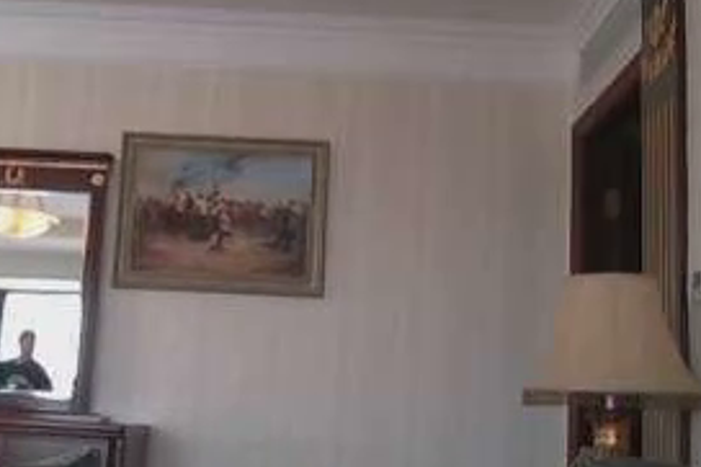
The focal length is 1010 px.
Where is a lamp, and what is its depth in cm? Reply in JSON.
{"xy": [612, 357], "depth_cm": 241.6}
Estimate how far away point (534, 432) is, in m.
3.781
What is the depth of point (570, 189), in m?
3.944
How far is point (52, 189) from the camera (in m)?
3.926
